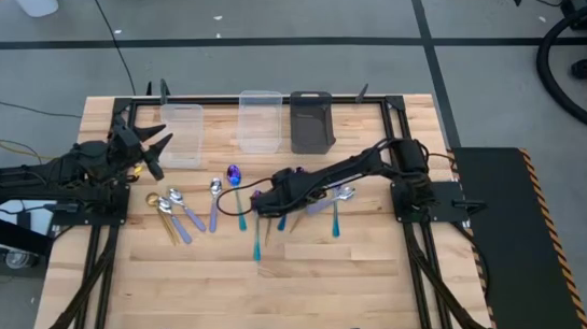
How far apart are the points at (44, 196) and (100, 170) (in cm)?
24.5
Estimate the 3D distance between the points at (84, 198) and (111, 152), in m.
0.187
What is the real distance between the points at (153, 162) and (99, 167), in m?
0.116
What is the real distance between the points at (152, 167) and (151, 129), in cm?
10.7
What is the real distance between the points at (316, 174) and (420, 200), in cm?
33.8
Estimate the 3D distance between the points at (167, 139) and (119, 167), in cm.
13.1
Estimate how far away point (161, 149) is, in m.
0.853
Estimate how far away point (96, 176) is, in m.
0.767
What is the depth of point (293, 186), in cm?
77.8
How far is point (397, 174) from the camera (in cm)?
68.8
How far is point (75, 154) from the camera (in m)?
0.703
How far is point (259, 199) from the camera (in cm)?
83.0
